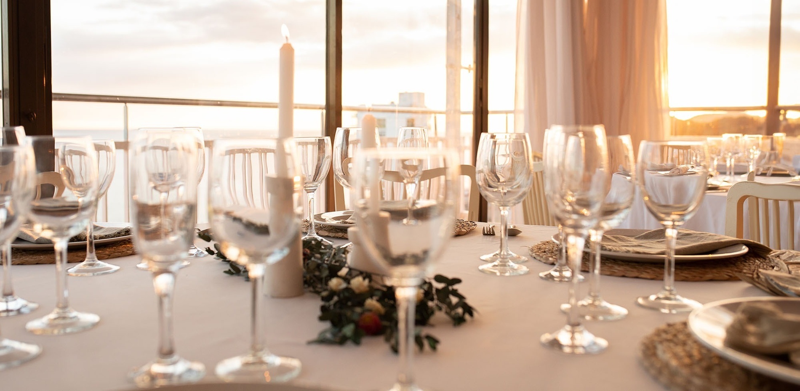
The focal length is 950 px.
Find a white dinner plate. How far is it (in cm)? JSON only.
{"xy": [660, 257], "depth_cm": 128.6}
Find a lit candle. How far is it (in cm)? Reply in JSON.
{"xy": [286, 88], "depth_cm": 111.4}
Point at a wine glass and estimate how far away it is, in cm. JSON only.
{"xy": [165, 236], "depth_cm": 89.6}
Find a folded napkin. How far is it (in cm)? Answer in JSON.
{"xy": [681, 243], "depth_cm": 136.5}
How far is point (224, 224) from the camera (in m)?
0.901
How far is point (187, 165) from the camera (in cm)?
91.9
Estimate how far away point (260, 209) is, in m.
0.935
